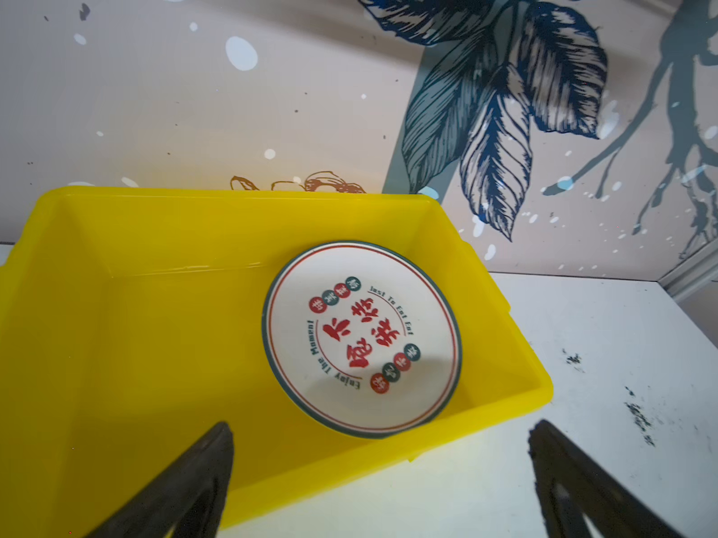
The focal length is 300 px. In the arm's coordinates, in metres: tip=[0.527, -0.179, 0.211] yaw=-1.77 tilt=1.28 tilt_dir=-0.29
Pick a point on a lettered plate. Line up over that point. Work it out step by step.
Lettered plate: pixel (359, 323)
Going straight down, the gripper lands at: (304, 530)
Offset right in the image: about 0.027 m
Offset up in the image: about 0.152 m
Image right, in the arm's axes = (cos(yaw), sin(yaw)) = (cos(-1.77), sin(-1.77)) = (-0.198, -0.980)
Image up, in the arm's axes = (-sin(yaw), cos(yaw)) = (0.980, -0.198)
Move = offset right * image right + offset up * image up = 0.027 * (-0.198, -0.980) + 0.152 * (0.980, -0.198) = (0.144, -0.057) m
Target = tip + move = (0.527, -0.179) + (0.144, -0.057) = (0.671, -0.236) m
Distance to move = sqrt(0.144^2 + (-0.057)^2) = 0.155 m
Already lined up (within 0.02 m)? 0.155 >= 0.02, so no
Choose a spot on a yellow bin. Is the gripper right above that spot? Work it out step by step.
Yellow bin: pixel (108, 352)
Going straight down, the gripper lands at: (304, 530)
Offset right in the image: about -0.184 m
Offset up in the image: about 0.107 m
Image right, in the arm's axes = (cos(yaw), sin(yaw)) = (cos(-1.77), sin(-1.77)) = (-0.198, -0.980)
Image up, in the arm's axes = (-sin(yaw), cos(yaw)) = (0.980, -0.198)
Move = offset right * image right + offset up * image up = -0.184 * (-0.198, -0.980) + 0.107 * (0.980, -0.198) = (0.141, 0.159) m
Target = tip + move = (0.527, -0.179) + (0.141, 0.159) = (0.668, -0.020) m
Distance to move = sqrt(0.141^2 + 0.159^2) = 0.213 m
Lined up (within 0.02 m)? 0.213 >= 0.02, so no
